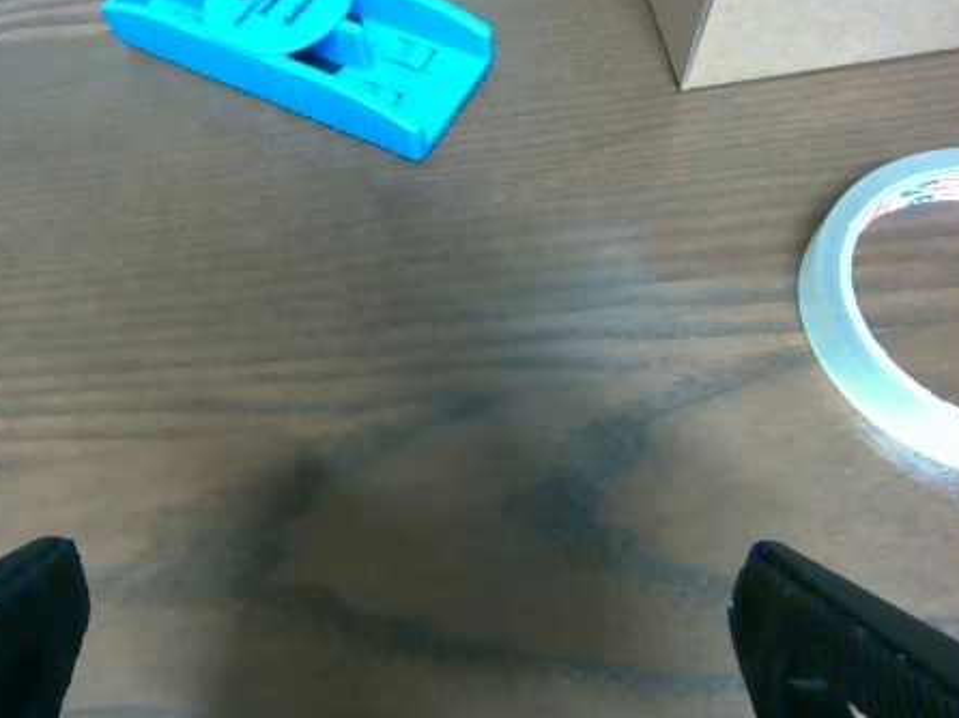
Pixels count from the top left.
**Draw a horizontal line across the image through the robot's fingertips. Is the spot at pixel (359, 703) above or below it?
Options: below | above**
below

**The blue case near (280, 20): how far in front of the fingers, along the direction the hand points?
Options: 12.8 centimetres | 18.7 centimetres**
18.7 centimetres

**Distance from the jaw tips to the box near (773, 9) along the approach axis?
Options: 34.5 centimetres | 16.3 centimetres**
16.3 centimetres

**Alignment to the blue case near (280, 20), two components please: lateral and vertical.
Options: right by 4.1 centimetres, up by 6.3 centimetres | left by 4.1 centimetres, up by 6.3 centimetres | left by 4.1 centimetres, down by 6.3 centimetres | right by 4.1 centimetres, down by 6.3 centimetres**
left by 4.1 centimetres, up by 6.3 centimetres

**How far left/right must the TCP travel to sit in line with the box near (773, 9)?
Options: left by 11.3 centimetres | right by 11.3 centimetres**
right by 11.3 centimetres

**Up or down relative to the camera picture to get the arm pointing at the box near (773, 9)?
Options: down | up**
up

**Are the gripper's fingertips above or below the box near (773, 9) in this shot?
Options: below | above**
below

